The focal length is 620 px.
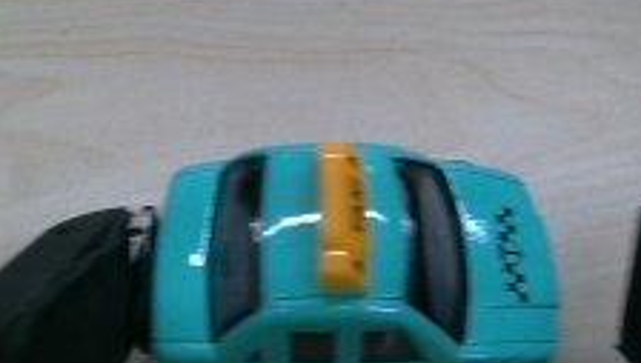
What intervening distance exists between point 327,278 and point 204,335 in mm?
19

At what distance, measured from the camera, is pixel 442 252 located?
78 mm

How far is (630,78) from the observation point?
5.54 inches

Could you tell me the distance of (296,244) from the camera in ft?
0.249

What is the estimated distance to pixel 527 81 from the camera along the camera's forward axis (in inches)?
5.51

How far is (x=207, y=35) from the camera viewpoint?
5.73 inches

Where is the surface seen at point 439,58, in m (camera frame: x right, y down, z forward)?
(0.027, -0.028, 0.143)

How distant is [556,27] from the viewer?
14.9 cm

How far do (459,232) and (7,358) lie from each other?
5.4 cm

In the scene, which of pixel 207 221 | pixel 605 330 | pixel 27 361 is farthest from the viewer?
pixel 605 330

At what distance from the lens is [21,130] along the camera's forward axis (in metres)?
0.130

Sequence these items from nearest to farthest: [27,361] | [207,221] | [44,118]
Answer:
[27,361] < [207,221] < [44,118]

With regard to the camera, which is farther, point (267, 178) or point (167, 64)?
point (167, 64)

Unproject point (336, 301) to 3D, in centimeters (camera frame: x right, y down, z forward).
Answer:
(0.2, 1.4, 7.2)

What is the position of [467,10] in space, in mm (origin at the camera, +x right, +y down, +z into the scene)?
(36, -41, 151)

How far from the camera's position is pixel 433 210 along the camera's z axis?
81mm

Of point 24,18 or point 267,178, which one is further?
point 24,18

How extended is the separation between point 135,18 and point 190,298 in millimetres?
92

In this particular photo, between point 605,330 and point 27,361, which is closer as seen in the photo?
point 27,361

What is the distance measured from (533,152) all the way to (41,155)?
102mm

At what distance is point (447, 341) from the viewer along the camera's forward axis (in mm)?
77

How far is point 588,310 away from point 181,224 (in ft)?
0.248
